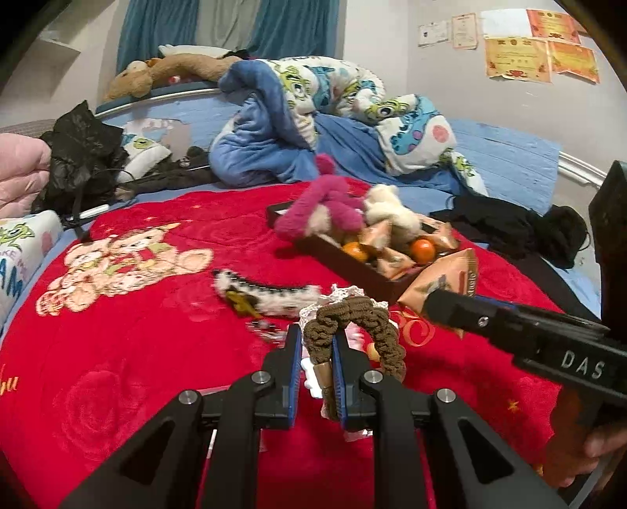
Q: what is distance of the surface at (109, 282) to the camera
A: 0.27 metres.
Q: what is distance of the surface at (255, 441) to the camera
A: 0.05 metres.
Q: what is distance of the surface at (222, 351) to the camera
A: 0.21 metres.
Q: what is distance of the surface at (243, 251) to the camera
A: 0.38 metres.
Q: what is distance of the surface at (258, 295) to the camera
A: 0.25 metres.
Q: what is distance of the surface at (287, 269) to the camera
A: 0.34 metres.
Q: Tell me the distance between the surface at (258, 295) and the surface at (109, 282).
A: 0.25 metres.
